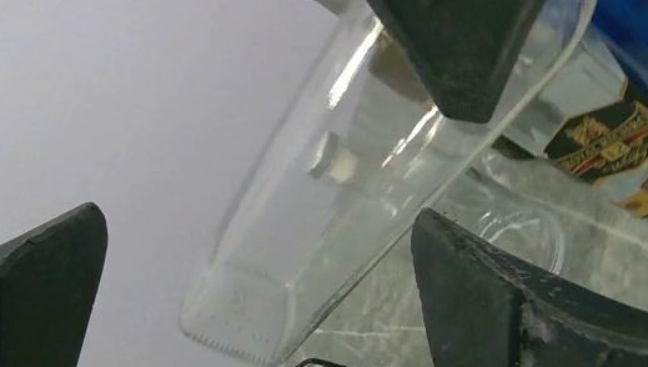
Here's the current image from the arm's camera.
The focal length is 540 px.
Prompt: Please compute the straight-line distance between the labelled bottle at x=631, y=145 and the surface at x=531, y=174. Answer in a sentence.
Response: The labelled bottle at x=631, y=145 and the surface at x=531, y=174 sit about 7.9 inches from each other.

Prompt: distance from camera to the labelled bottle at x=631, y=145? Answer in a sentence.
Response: Looking through the camera, the labelled bottle at x=631, y=145 is about 12.4 inches away.

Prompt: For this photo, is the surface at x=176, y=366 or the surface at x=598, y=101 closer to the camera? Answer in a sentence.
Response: Looking at the surface at x=176, y=366 and the surface at x=598, y=101, the camera sits closer to the surface at x=598, y=101.

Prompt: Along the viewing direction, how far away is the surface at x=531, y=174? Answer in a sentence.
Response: The camera is separated from the surface at x=531, y=174 by 20.3 inches.

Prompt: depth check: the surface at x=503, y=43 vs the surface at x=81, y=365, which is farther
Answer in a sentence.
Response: Of the two, the surface at x=503, y=43 and the surface at x=81, y=365, the farther is the surface at x=81, y=365.

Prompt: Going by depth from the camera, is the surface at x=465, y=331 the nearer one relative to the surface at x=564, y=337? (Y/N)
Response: N

